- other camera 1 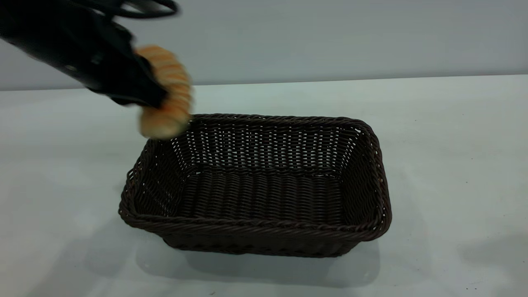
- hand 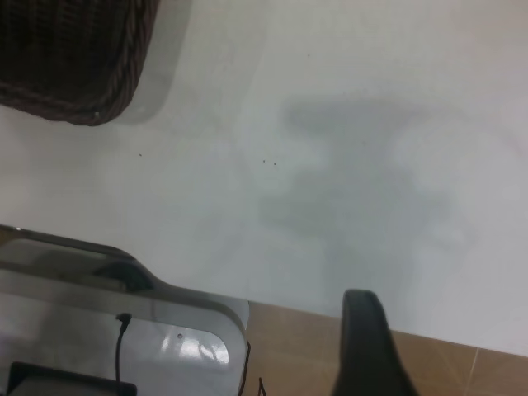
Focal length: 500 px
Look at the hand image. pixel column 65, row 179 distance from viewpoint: 44.7 centimeters
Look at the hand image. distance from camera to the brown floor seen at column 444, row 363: 127.2 centimeters
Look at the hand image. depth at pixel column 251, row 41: 42.8 centimeters
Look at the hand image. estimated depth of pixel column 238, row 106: 43.5 centimeters
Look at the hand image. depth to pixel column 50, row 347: 75.1 centimeters
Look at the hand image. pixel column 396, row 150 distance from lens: 43.8 centimeters
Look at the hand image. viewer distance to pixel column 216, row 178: 44.4 centimeters
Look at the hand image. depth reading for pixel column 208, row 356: 76.2 centimeters
